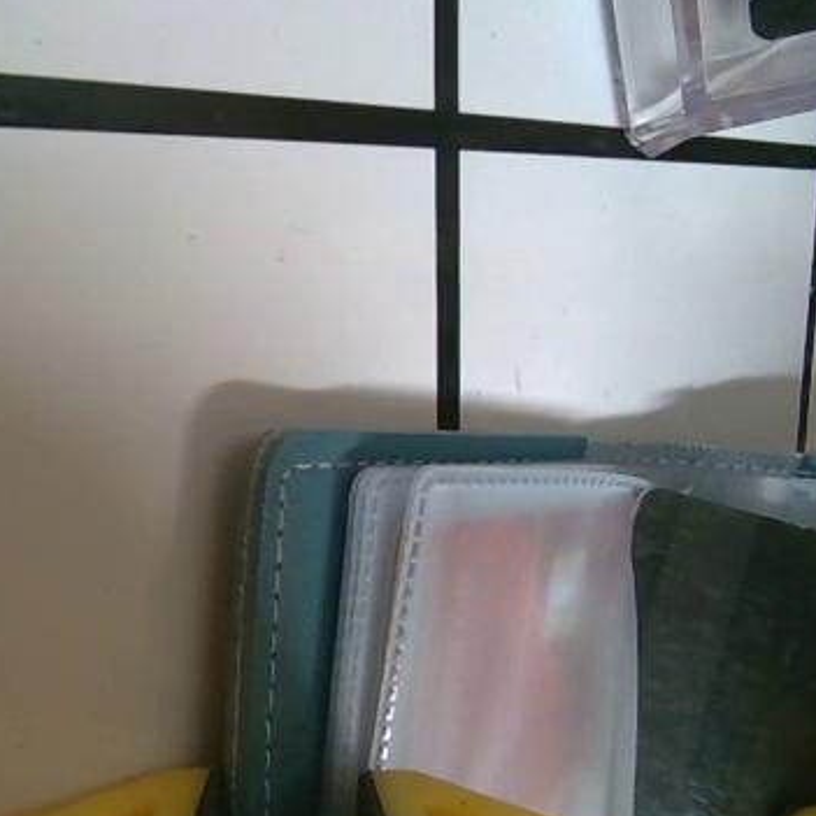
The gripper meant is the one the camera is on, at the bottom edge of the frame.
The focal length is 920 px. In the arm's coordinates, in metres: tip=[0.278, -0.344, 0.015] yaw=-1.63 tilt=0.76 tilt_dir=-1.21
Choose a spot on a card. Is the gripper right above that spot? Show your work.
Card: pixel (784, 656)
Spot straight below the gripper: (293, 809)
Gap right in the picture ≈ 0.073 m
Gap up in the picture ≈ 0.003 m
Picture right, in the arm's axes = (cos(yaw), sin(yaw)) = (cos(-1.63), sin(-1.63)) = (-0.059, -0.998)
Picture up, in the arm's axes = (-sin(yaw), cos(yaw)) = (0.998, -0.059)
Move = gap right × picture right + gap up × picture up = 0.073 × (-0.059, -0.998) + 0.003 × (0.998, -0.059) = (-0.001, -0.073) m
Goal = tip + move = (0.278, -0.344) + (-0.001, -0.073) = (0.277, -0.417) m
Distance to move = √((-0.001)² + (-0.073)²) = 0.073 m
Lined up (within 0.02 m)? 0.073 ≥ 0.02, so no
